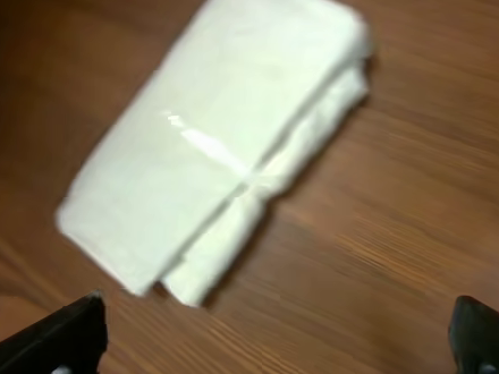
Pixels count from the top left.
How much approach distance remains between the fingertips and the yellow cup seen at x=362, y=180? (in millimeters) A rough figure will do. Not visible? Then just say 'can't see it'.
can't see it

folded white cloth visible?
yes

